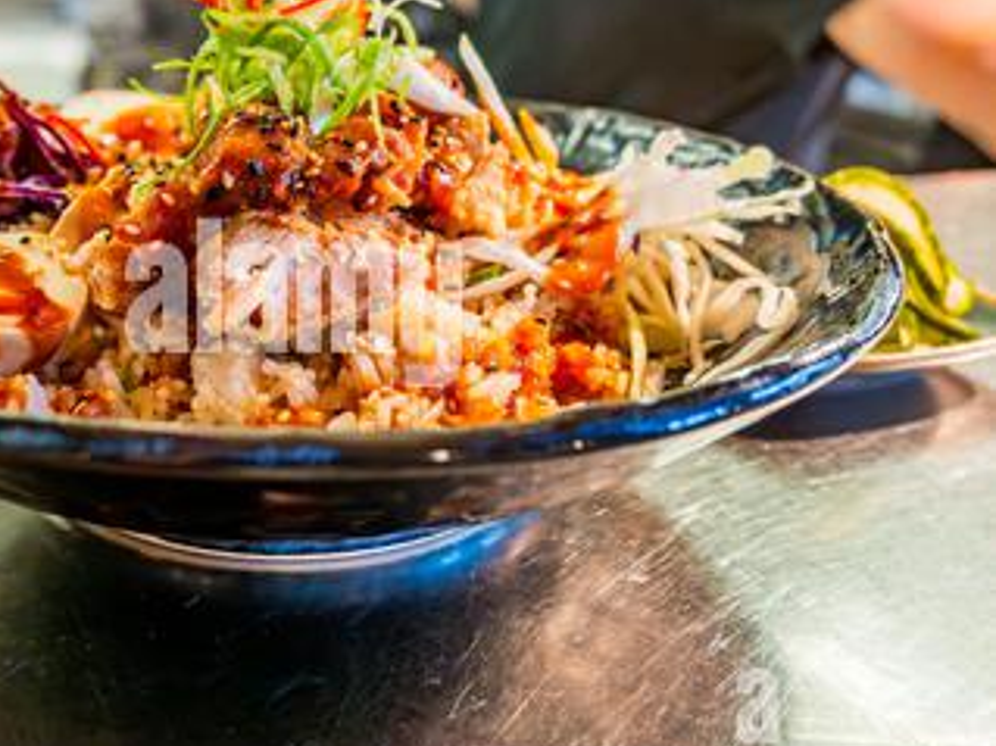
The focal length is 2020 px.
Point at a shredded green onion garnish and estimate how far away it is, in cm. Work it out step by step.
Location: (298, 63)
Edge pixels: (185, 85), (413, 39)
Size in the image = √((413 - 185)² + (85 - 39)²) = 233 px
True size ≈ 4.7 cm
Depth = focal length · true size / size in the image = 2020 · 4.7 / 233 = 40.7 cm
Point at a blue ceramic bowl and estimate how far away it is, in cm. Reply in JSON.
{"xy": [260, 463], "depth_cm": 32.0}
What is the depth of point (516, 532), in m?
0.404
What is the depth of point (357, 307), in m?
0.391
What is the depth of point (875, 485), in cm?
42.3
